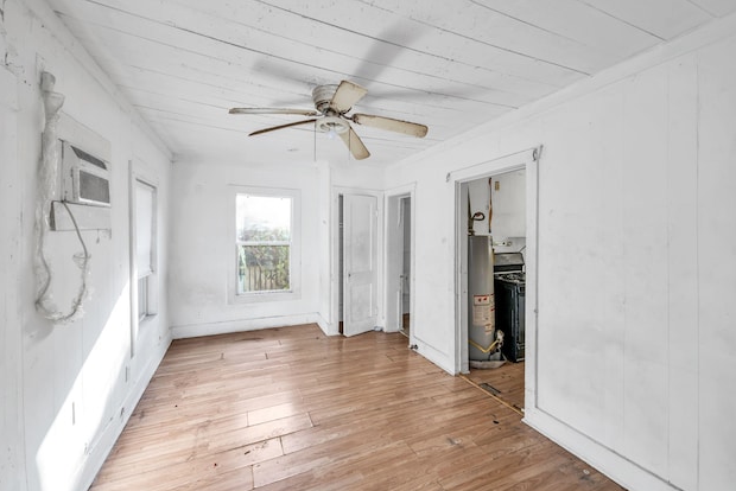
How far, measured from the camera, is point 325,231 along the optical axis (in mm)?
4412

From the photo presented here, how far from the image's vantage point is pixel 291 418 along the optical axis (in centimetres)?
243

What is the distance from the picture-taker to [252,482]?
1.81m

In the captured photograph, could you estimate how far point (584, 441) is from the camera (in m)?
1.98

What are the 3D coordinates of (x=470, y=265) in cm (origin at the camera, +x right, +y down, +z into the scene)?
(115, 22, 341)

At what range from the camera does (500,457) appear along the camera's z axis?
6.60 feet

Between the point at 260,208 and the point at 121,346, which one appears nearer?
the point at 121,346

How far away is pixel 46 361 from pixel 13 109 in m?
1.04

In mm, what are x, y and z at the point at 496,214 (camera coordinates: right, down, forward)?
(1715, -421, 4062)

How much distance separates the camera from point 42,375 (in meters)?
1.31

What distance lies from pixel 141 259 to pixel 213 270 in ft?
4.00

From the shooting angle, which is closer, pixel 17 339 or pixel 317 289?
pixel 17 339

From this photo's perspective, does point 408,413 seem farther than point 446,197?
No

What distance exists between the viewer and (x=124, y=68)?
180 cm

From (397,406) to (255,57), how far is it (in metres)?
2.72

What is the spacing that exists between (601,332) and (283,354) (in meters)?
3.14

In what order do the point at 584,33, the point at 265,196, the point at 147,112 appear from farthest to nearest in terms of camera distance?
the point at 265,196 > the point at 147,112 > the point at 584,33

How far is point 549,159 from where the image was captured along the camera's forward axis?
7.14 feet

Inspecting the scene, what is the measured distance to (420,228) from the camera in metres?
3.70

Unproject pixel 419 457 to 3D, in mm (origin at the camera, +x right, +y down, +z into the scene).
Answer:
(338, 1384, 2010)

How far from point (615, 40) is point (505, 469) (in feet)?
8.12

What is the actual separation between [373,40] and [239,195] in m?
3.42

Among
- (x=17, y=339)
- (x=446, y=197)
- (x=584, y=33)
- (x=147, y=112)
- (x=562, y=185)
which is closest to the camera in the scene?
(x=17, y=339)
